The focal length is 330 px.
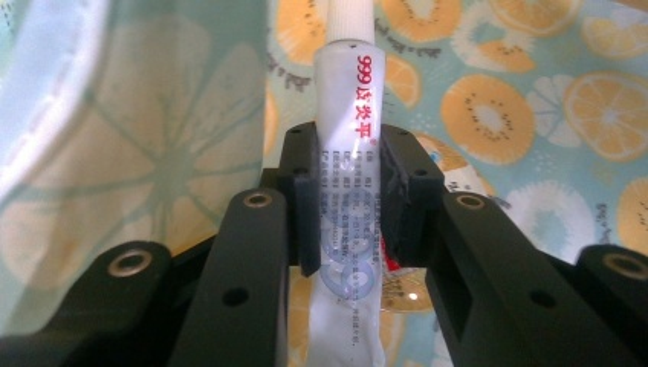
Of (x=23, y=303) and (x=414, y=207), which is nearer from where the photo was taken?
(x=414, y=207)

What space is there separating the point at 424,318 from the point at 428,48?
13.3 centimetres

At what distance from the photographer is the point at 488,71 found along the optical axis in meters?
0.17

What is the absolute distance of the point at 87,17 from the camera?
15.4 cm

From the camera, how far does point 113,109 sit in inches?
5.77

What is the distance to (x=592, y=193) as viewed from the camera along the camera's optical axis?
0.517 feet

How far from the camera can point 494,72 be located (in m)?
0.17

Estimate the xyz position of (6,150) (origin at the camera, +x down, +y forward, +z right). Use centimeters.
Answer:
(-1.4, 13.8, -13.3)

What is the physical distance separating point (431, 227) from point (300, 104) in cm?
9.5

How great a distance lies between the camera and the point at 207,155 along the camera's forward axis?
14.7cm

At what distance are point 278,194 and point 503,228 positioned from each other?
2.01 inches

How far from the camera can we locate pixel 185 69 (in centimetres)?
15.5

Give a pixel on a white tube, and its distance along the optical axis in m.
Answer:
(349, 84), 0.095 m

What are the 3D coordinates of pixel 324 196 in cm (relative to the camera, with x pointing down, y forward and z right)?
(0.4, 9.5, 0.0)

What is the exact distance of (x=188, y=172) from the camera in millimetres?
144

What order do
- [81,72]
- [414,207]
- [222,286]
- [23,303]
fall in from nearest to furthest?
[222,286] < [414,207] < [23,303] < [81,72]

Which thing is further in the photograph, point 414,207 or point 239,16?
point 239,16

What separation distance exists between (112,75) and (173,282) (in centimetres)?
12.8
